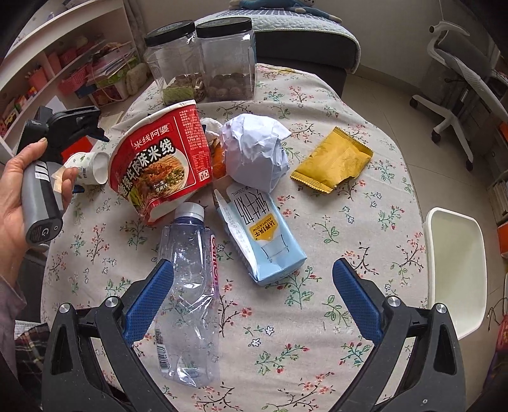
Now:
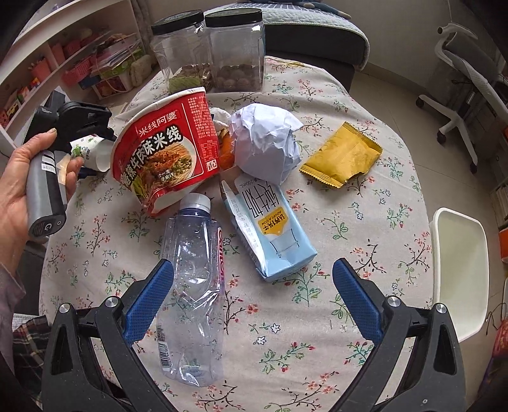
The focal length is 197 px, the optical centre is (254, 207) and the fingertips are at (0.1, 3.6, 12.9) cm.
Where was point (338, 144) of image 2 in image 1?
[328, 150]
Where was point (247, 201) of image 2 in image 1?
[238, 209]
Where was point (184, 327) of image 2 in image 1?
[181, 331]
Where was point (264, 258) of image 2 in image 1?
[256, 263]
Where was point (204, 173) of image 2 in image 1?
[196, 183]
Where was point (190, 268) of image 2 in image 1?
[186, 274]
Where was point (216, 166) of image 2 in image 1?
[208, 176]
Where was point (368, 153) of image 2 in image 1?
[358, 157]
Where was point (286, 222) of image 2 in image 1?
[276, 229]
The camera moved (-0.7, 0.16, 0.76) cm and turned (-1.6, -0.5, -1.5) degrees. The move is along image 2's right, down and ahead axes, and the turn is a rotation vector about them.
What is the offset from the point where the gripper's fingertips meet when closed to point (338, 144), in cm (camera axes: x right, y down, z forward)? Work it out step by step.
Match in image 1: (328, 150)
Lens distortion: too large to triangulate
Depth by eye ~ 23.2 cm
Right of the camera ~ 11.0 cm
Down from the camera ~ -8.2 cm
From the fingertips = (right, down, depth) - fingertips = (11.0, -8.2, 23.2) - (0.1, 3.6, 12.9) = (10.9, -11.8, 10.3) cm
Is that point where the fingertips would close? no
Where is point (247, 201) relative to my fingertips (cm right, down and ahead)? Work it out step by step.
Match in image 1: (238, 209)
Lens distortion: small
With the camera's turn undone = (238, 209) rotated by (1.6, 0.5, 1.5) degrees = (240, 203)
Shift in x = 240 - 247 = -7 px, too small to triangulate
Depth by eye ~ 19.4 cm
Right of the camera = (x - centre x) * depth / focal length = (247 - 254) * 19.4 / 197 = -0.7 cm
Down from the camera = (y - centre y) * depth / focal length = (201 - 207) * 19.4 / 197 = -0.6 cm
From the fingertips = (right, down, depth) - fingertips = (-0.7, -0.6, 19.4) - (0.1, 3.6, 12.9) = (-0.8, -4.2, 6.5) cm
Is that point where the fingertips would close? no
